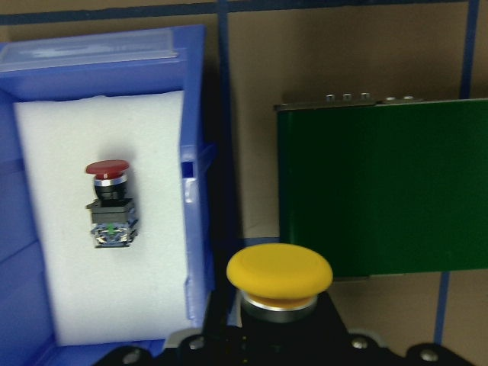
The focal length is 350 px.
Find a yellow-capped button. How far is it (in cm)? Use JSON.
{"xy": [280, 274], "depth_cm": 13.8}
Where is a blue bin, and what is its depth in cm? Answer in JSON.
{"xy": [149, 61], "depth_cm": 28.7}
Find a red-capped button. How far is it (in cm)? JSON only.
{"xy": [105, 169], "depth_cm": 30.9}
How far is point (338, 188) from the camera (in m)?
0.306
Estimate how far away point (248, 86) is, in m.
0.355
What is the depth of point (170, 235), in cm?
35.7
